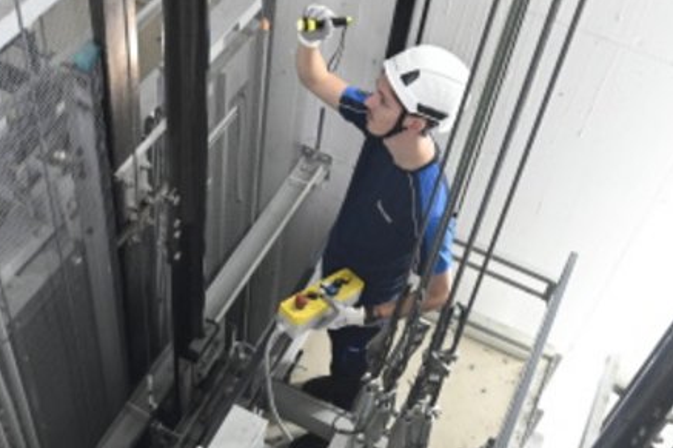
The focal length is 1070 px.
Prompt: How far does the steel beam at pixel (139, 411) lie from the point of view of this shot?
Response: 11.4 feet

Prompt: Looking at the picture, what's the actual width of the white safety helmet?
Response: 0.7 feet

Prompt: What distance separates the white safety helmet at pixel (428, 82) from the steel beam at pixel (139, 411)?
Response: 4.7 feet

